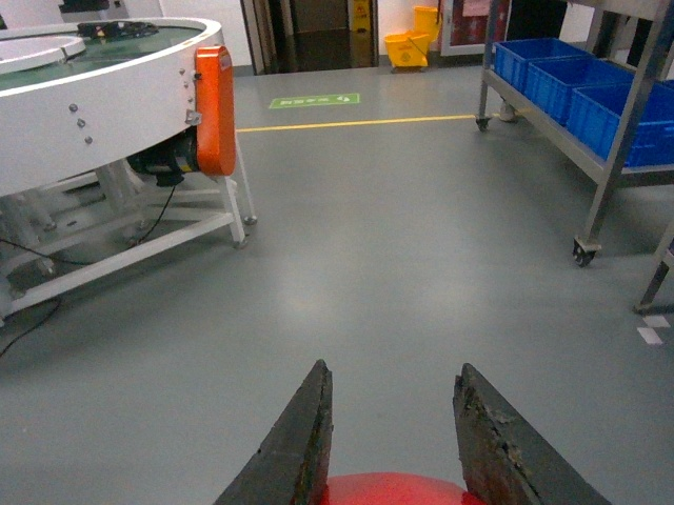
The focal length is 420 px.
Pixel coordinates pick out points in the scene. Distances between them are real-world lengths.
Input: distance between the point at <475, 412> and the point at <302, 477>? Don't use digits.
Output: four centimetres
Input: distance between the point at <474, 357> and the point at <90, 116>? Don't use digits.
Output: one hundred thirty-one centimetres
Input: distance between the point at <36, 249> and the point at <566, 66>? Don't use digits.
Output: two hundred fifty-three centimetres
